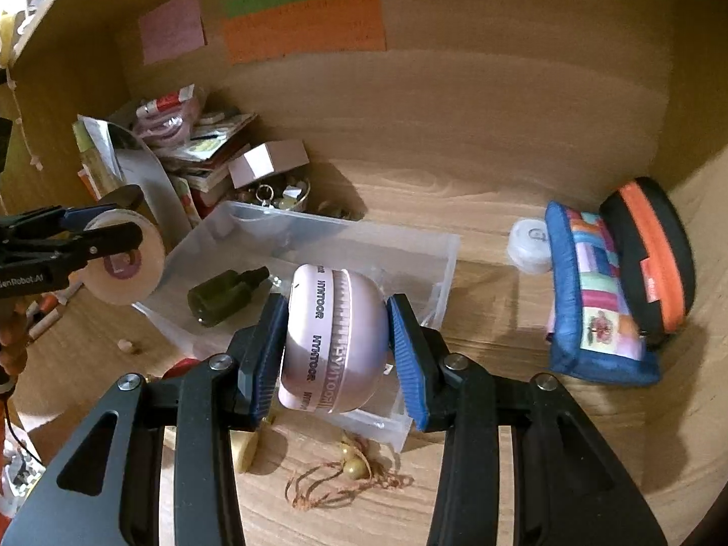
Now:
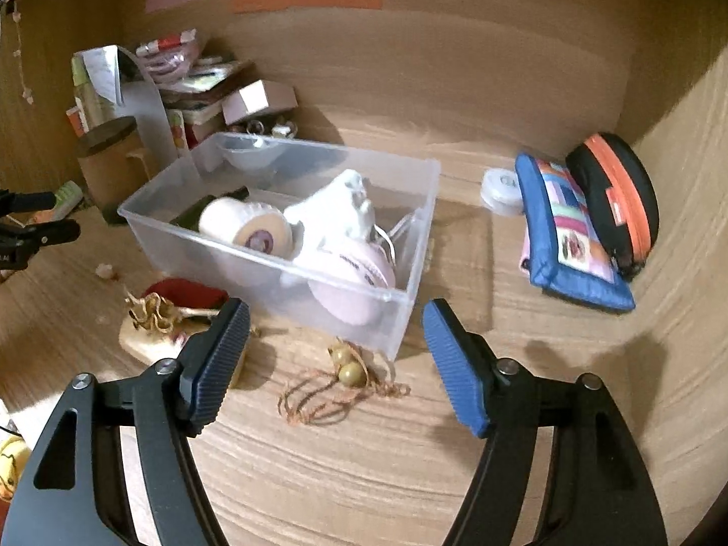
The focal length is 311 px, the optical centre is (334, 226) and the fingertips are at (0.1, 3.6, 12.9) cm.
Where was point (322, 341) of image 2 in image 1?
[330, 432]
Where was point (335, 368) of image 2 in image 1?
[341, 461]
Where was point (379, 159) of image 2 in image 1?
[394, 232]
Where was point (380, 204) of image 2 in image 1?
[397, 271]
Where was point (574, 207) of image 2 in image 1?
[604, 274]
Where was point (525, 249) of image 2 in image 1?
[551, 322]
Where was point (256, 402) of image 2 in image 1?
[266, 486]
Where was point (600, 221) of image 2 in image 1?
[632, 291]
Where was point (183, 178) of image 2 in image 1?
[199, 242]
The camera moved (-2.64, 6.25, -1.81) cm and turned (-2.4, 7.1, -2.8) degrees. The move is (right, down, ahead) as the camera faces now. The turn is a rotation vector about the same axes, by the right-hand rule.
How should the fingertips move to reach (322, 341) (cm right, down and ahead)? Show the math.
In image 1: (330, 432)
Lens distortion: too large to triangulate
Depth ≈ 22.7 cm
Right of the camera ≈ -0.9 cm
Down from the camera ≈ 8.8 cm
Offset = (right, down, depth) − fingertips = (-0.9, 8.8, 22.7) − (0.1, 3.6, 12.9) = (-1.0, 5.2, 9.8) cm
Between the fingers? no
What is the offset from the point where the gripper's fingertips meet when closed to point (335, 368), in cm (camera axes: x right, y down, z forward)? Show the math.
In image 1: (341, 461)
Lens distortion: too large to triangulate
Depth ≈ 20.3 cm
Right of the camera ≈ 0.1 cm
Down from the camera ≈ 10.0 cm
Offset = (right, down, depth) − fingertips = (0.1, 10.0, 20.3) − (0.1, 3.6, 12.9) = (0.0, 6.4, 7.4) cm
Between the fingers? no
